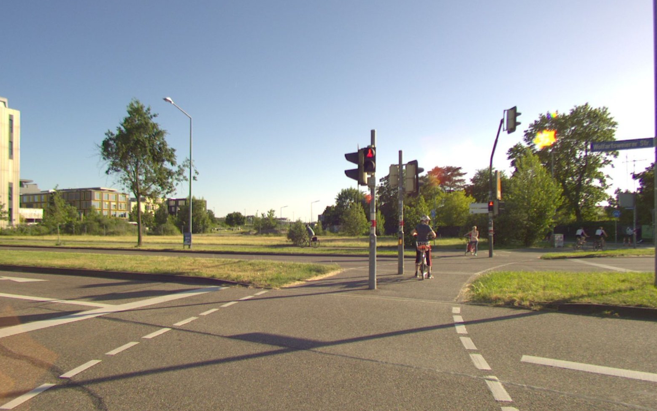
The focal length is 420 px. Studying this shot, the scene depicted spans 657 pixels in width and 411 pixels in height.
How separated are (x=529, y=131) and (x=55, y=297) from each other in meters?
73.1

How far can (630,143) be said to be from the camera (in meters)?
9.09

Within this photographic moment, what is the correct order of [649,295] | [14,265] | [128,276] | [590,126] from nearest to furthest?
[649,295]
[128,276]
[14,265]
[590,126]

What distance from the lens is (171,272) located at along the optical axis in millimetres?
11226

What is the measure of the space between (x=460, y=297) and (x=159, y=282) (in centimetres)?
732

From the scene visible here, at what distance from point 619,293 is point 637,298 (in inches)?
31.9

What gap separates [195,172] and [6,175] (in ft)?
217

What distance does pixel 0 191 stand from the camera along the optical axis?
74.1m

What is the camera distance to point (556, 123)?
6572cm

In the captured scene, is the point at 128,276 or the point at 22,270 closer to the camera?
the point at 128,276

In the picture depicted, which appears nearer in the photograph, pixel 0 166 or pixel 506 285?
pixel 506 285

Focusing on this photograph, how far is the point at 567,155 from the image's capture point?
63221mm

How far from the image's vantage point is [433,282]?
10.6 meters

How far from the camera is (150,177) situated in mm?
33855

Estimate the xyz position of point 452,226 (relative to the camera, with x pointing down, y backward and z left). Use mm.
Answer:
(3985, -82032, -23250)

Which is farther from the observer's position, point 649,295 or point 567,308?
point 649,295

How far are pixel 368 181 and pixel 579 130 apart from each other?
65.9 meters

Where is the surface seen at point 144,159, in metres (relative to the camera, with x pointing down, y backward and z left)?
(-3.64, -33.61, 15.14)

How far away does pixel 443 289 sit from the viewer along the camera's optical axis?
9524mm

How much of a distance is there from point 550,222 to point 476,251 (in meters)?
11.3

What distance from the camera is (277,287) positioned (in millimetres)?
9587

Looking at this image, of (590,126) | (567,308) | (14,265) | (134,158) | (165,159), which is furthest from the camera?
(590,126)

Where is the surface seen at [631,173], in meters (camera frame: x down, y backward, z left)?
(-3.91, -57.81, -38.76)
